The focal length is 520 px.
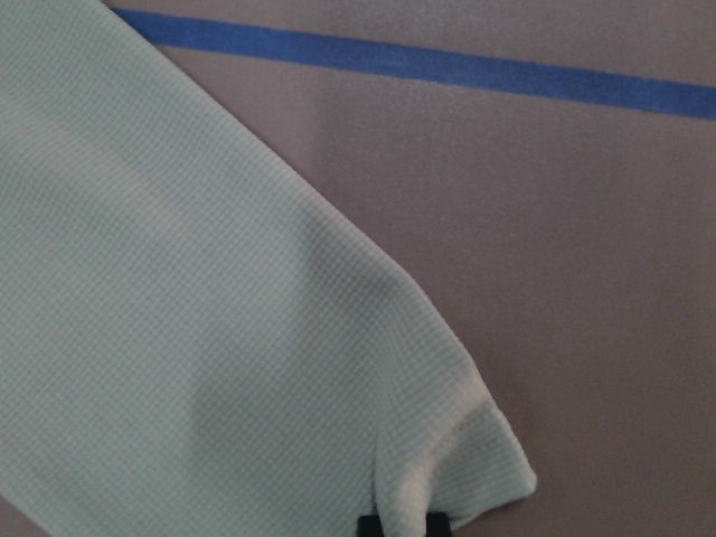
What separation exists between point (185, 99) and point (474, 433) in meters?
0.13

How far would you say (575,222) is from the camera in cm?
15.7

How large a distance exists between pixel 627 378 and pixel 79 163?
0.591 feet

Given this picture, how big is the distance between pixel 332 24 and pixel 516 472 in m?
0.15

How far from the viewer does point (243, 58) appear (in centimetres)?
16.4

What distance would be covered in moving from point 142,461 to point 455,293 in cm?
10.7

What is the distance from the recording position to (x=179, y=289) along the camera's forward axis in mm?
159

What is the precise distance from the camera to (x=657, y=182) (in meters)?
0.16

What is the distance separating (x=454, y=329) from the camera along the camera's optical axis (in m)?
0.16

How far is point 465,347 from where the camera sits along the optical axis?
15.7cm

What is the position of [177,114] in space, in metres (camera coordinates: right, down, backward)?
(-0.057, -0.048, -0.163)

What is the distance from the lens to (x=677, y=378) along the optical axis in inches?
6.06

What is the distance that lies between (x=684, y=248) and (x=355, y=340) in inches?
4.06

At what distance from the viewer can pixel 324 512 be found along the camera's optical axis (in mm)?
151

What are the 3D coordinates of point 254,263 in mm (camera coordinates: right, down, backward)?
(-32, -1, -158)

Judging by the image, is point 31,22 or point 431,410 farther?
point 31,22

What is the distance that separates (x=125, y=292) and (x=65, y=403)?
0.04 meters

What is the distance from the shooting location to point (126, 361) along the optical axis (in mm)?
159

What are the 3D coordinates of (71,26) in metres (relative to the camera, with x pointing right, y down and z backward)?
(-0.093, -0.077, -0.165)

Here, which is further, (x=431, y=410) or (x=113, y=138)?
(x=113, y=138)
